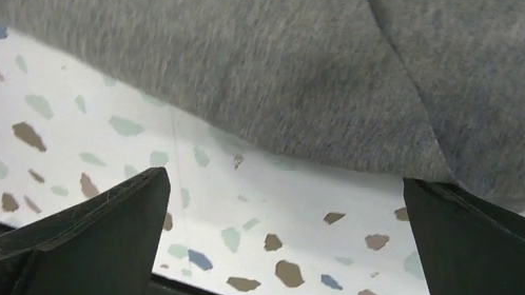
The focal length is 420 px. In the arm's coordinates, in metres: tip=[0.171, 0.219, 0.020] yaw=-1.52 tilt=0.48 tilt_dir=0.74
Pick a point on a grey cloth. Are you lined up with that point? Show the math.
Grey cloth: at (363, 19)
Where the gripper would land: (294, 159)
Offset right in the image ≈ 0.022 m
Offset up in the image ≈ 0.057 m
Image right, in the arm's axes = (cos(yaw), sin(yaw)) = (cos(-1.52), sin(-1.52)) = (0.051, -0.999)
Image up, in the arm's axes = (-sin(yaw), cos(yaw)) = (0.999, 0.051)
Move = offset right · image right + offset up · image up = 0.022 · (0.051, -0.999) + 0.057 · (0.999, 0.051) = (0.058, -0.019) m
Goal = tip + move = (0.171, 0.219) + (0.058, -0.019) = (0.229, 0.200) m
Distance to move = √(0.058² + (-0.019)²) = 0.061 m
Lined up (within 0.02 m)? 0.061 ≥ 0.02, so no
